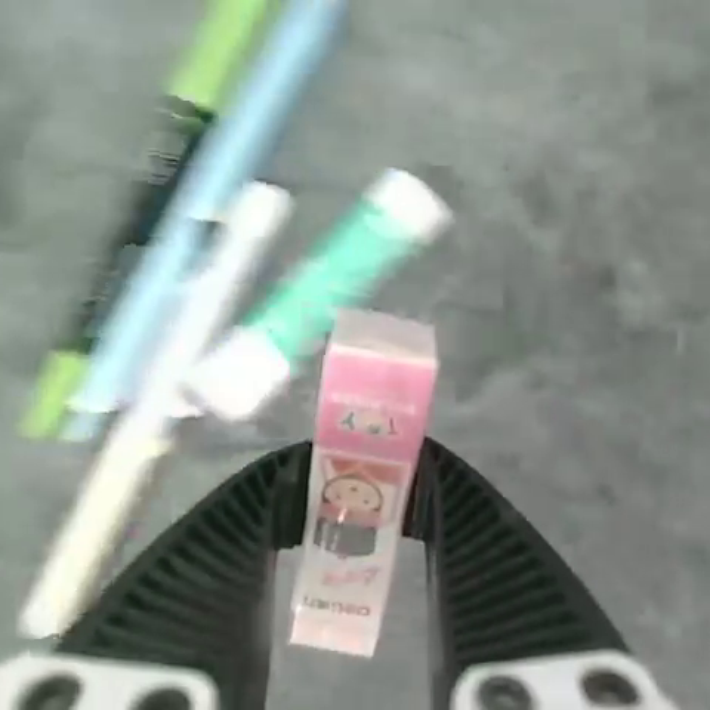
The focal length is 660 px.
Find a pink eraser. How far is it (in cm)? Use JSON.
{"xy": [373, 385], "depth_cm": 11.1}
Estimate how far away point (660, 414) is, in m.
0.209
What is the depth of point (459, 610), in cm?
8.9
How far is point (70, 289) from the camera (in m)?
0.195
